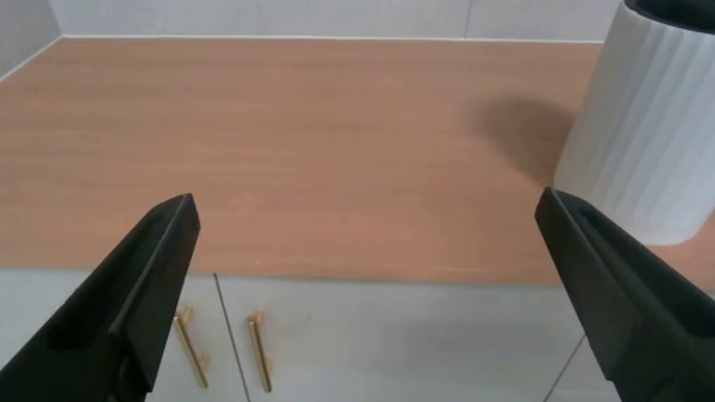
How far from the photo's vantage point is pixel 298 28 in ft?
2.858

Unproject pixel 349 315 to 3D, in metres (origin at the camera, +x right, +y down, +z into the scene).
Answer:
(-0.011, 0.118, 0.469)

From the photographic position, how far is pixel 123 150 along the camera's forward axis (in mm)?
563

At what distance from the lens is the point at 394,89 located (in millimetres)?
711

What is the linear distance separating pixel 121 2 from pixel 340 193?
63.3cm

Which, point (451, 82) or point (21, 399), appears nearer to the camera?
point (21, 399)

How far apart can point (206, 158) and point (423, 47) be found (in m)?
0.480

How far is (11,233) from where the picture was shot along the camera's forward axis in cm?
44.5

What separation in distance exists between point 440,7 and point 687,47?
556 mm

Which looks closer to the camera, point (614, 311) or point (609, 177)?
point (614, 311)

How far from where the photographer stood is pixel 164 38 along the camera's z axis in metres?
0.863

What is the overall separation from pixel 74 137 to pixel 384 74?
461mm

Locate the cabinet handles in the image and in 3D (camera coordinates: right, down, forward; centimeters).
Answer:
[261,351], at (-11.0, 17.1, 50.6)

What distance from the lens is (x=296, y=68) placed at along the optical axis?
2.512 feet

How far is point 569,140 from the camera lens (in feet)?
1.600

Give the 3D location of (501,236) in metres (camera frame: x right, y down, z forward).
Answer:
(0.140, 0.035, 0.461)

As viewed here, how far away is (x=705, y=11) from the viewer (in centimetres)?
41.7

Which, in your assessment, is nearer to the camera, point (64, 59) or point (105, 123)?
point (105, 123)
